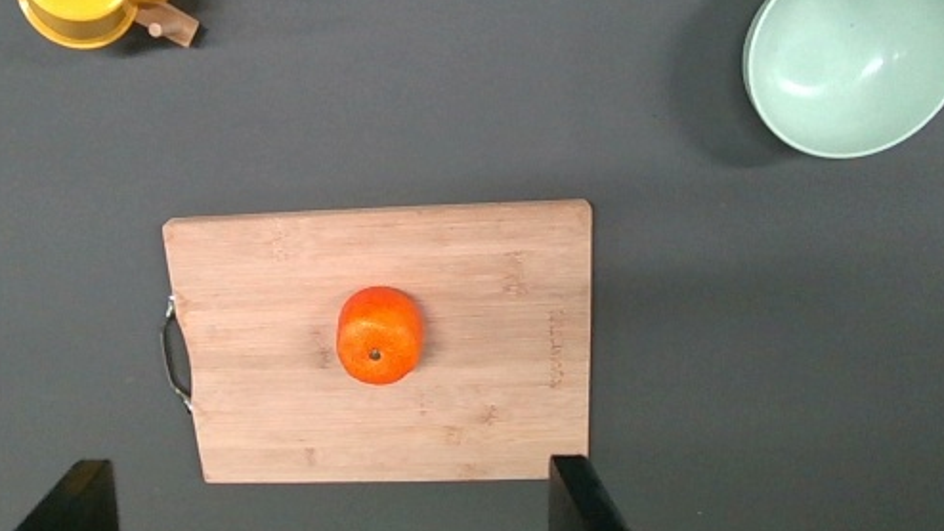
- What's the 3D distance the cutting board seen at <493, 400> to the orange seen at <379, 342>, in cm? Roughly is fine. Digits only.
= 13
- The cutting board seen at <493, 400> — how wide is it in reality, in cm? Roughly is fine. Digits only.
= 32
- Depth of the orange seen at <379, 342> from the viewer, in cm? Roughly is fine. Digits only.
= 53
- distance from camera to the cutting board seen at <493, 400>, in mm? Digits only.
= 603
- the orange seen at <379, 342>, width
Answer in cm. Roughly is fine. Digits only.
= 6
